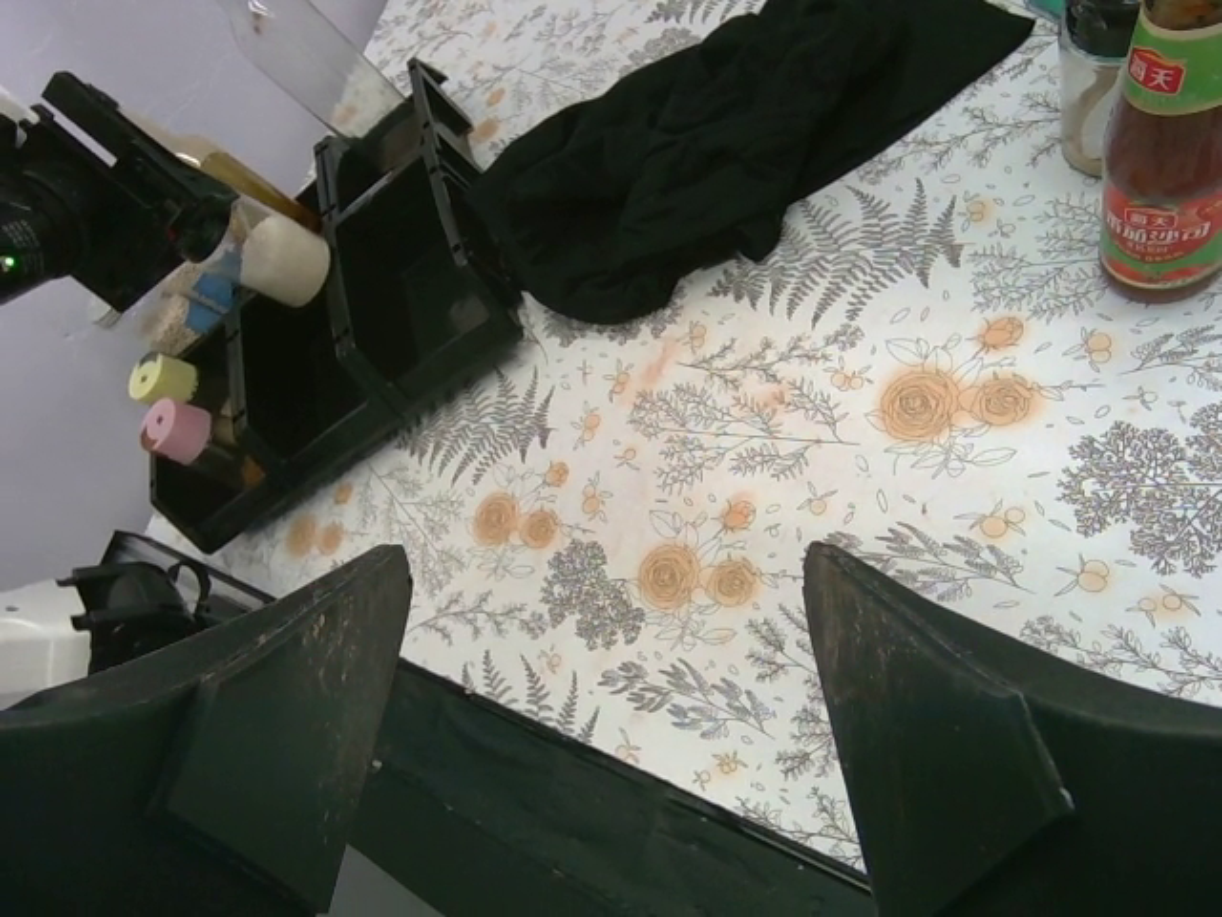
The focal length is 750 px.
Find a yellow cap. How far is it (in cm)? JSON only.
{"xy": [159, 377], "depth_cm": 63.2}
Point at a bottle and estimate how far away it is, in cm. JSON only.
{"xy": [1159, 249], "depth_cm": 32.3}
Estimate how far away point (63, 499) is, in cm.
75.3
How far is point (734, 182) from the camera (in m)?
0.461
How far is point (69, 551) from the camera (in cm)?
76.6
